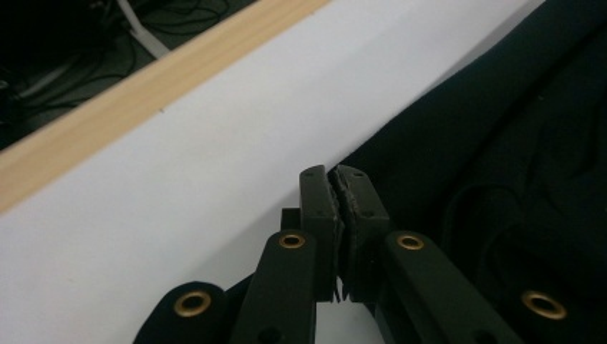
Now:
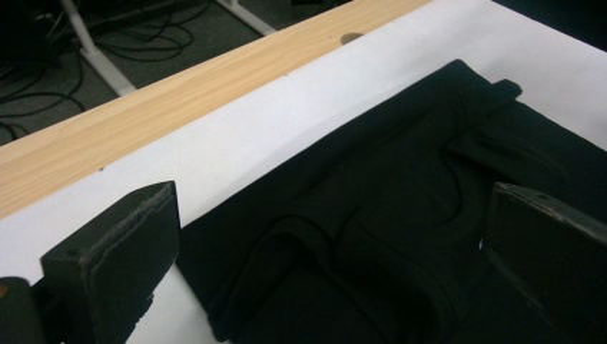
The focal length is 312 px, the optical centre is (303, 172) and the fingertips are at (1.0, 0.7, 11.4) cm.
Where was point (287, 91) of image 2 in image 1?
[315, 27]
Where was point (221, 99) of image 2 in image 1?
[256, 44]
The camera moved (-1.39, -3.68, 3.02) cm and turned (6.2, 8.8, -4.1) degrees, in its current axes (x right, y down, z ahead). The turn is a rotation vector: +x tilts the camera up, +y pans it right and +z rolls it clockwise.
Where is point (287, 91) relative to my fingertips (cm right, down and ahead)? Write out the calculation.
Match in image 1: (315, 27)
Lens distortion: small
With the camera's turn undone = (315, 27) rotated by (-6.2, -8.8, 4.1) degrees = (276, 65)
Parallax in y = 65 − 91 = -26 px
Pixels from centre = 65 − 172 = -107 px
Depth = (focal length × move down − pixels from centre × move ahead) ÷ parallax = (312 × (-3.68) − (-107) × 3.02) ÷ (-26) = (-1148.16 − (-323.14)) ÷ (-26) = -825.02 ÷ (-26) = 31.7 cm
Right of the camera = (x − centre x) × depth ÷ focal length = (287 − 303) × 31.7 ÷ 312 = -1.6 cm
Down from the camera = (y − centre y) × depth ÷ focal length = (91 − 172) × 31.7 ÷ 312 = -8.2 cm
Offset = (right, down, depth) − fingertips = (-1.6, -8.2, 31.7) − (1.0, 0.7, 11.4) = (-2.6, -8.9, 20.3) cm
Between the fingers? no
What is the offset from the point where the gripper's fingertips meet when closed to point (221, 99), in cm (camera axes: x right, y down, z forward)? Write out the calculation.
Match in image 1: (256, 44)
Lens distortion: small
With the camera's turn undone = (256, 44) rotated by (-6.2, -8.8, 4.1) degrees = (216, 74)
Parallax in y = 74 − 99 = -25 px
Pixels from centre = 74 − 172 = -98 px
Depth = (focal length × move down − pixels from centre × move ahead) ÷ parallax = (312 × (-3.68) − (-98) × 3.02) ÷ (-25) = (-1148.16 − (-295.96)) ÷ (-25) = -852.2 ÷ (-25) = 34.1 cm
Right of the camera = (x − centre x) × depth ÷ focal length = (221 − 303) × 34.1 ÷ 312 = -9.0 cm
Down from the camera = (y − centre y) × depth ÷ focal length = (99 − 172) × 34.1 ÷ 312 = -8.0 cm
Offset = (right, down, depth) − fingertips = (-9.0, -8.0, 34.1) − (1.0, 0.7, 11.4) = (-10.0, -8.7, 22.7) cm
Between the fingers? no
